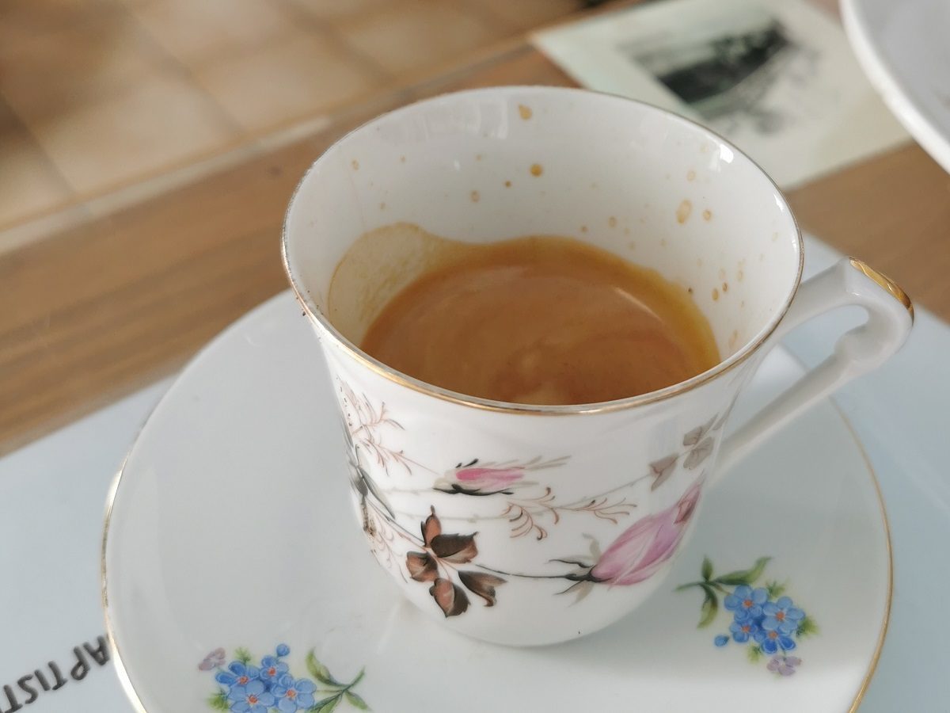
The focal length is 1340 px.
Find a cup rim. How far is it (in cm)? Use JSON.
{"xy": [535, 408], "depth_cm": 15.7}
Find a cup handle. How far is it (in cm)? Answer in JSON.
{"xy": [845, 348], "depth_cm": 18.3}
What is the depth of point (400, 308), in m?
0.238
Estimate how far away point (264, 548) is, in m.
0.198
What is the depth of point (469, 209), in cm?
22.7
